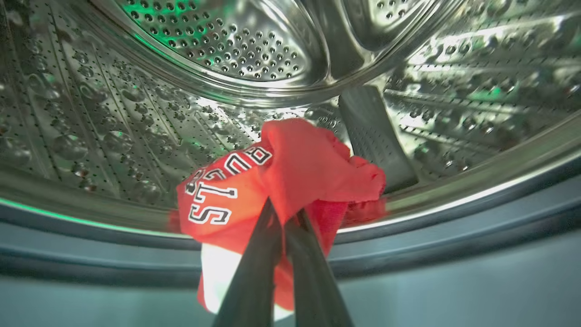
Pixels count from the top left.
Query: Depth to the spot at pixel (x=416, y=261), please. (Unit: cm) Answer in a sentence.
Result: Along the camera's viewing axis, the spot at pixel (x=416, y=261) is 13.2 centimetres out.
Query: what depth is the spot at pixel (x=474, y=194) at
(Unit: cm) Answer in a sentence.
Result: The z-distance from the camera to the spot at pixel (x=474, y=194) is 13.2 centimetres.
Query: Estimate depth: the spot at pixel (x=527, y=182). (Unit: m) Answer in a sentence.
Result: The estimated depth of the spot at pixel (x=527, y=182) from the camera is 0.115 metres.
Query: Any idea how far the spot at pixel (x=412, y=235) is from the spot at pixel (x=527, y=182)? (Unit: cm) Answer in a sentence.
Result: From the spot at pixel (x=412, y=235) to the spot at pixel (x=527, y=182) it is 6.8 centimetres.
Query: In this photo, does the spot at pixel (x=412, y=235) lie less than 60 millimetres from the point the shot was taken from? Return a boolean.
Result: false
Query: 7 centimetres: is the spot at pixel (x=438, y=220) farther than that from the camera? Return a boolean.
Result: true
